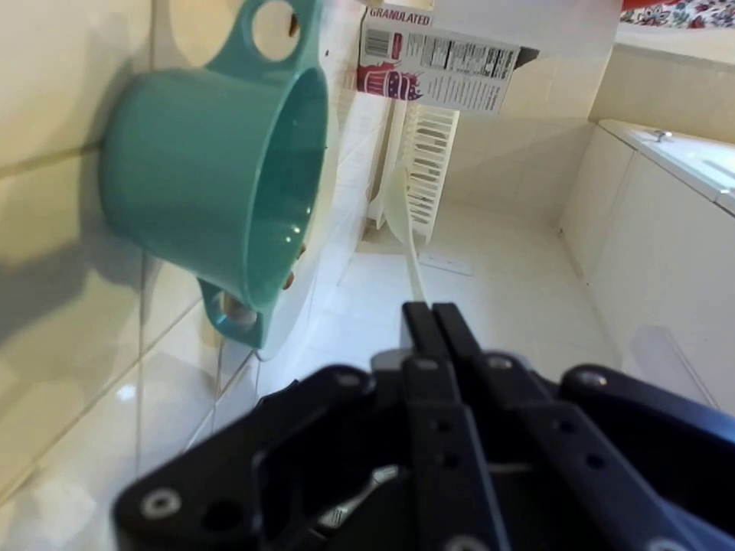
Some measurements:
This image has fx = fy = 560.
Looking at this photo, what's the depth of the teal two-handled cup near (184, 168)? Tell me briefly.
Around 7.0in.
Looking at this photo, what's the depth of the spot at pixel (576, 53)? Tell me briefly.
Around 15.2in.
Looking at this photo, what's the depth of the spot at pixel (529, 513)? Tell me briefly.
Around 3.4in.
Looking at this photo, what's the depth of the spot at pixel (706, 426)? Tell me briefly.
Around 4.3in.
